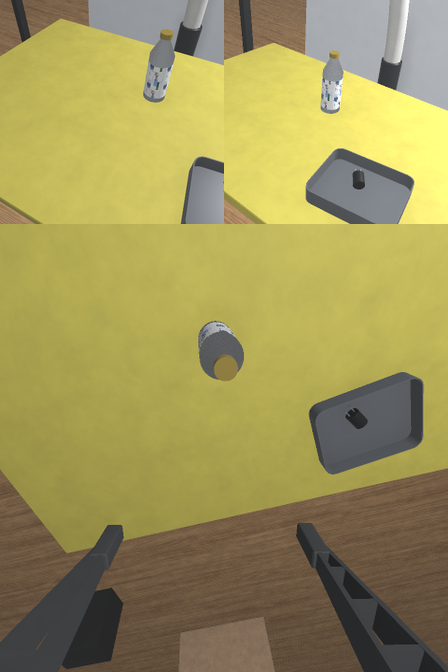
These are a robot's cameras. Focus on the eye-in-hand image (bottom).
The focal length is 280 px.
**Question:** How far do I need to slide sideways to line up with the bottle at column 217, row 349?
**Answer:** It's 1.1 centimetres to the right.

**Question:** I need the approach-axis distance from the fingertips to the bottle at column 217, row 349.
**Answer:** About 28.6 centimetres along the axis.

